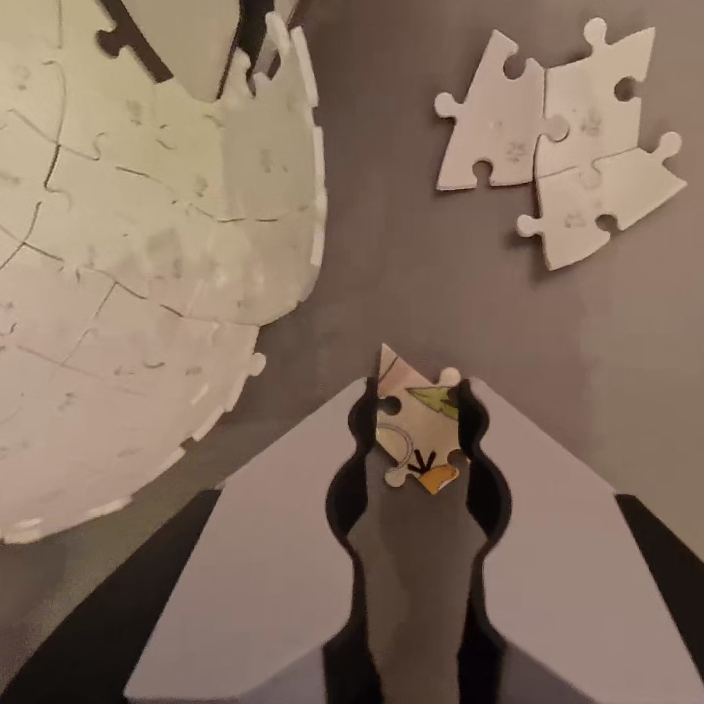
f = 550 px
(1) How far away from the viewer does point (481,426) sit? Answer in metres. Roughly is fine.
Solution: ~0.11 m.
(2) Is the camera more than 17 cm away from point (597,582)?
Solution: No.
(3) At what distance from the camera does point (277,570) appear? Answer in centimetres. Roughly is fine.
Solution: ~8 cm.
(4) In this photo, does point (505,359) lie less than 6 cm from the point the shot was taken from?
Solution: No.
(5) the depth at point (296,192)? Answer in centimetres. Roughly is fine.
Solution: ~12 cm.
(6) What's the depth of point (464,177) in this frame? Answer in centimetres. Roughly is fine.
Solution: ~16 cm.
